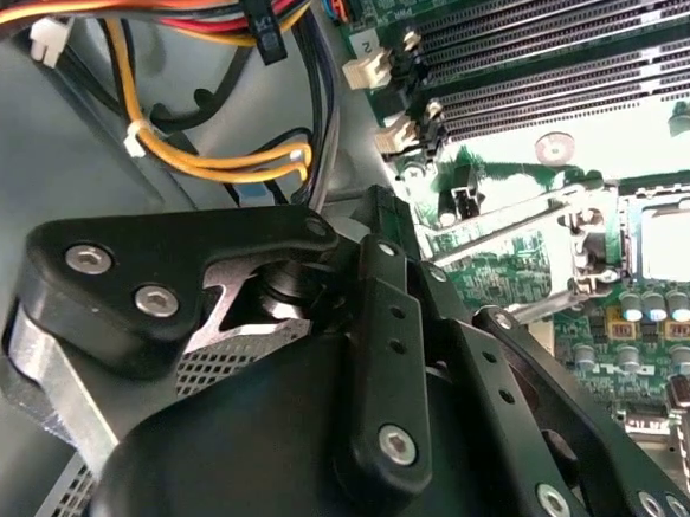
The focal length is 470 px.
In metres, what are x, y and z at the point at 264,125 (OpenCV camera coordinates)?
(-0.030, -0.049, 0.175)

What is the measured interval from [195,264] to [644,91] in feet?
0.365

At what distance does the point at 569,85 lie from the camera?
0.117 m

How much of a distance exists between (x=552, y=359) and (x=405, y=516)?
68 millimetres

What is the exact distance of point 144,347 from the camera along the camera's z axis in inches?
2.72

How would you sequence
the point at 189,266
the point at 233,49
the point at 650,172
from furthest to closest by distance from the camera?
the point at 233,49 → the point at 650,172 → the point at 189,266

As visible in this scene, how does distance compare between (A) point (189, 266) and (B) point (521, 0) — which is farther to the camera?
(B) point (521, 0)

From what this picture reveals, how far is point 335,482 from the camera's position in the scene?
6.3 cm

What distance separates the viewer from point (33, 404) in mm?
80

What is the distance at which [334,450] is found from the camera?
6.6cm

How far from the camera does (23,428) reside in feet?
0.493

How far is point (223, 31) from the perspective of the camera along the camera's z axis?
97 mm

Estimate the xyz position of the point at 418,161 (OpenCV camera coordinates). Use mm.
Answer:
(24, -32, 155)

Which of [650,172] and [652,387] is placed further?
[652,387]

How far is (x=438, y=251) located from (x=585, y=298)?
56 mm

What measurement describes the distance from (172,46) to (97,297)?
4.83 inches

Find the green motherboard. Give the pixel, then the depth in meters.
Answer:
[526, 264], 0.175 meters

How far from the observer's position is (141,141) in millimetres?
114
